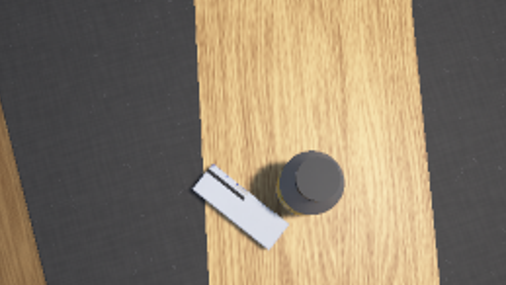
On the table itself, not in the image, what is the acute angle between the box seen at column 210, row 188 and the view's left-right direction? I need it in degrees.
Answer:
~38°
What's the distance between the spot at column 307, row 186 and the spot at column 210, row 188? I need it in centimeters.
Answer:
~12 cm
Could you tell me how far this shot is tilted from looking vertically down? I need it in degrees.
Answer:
~9°
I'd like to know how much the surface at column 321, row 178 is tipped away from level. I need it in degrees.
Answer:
~0°
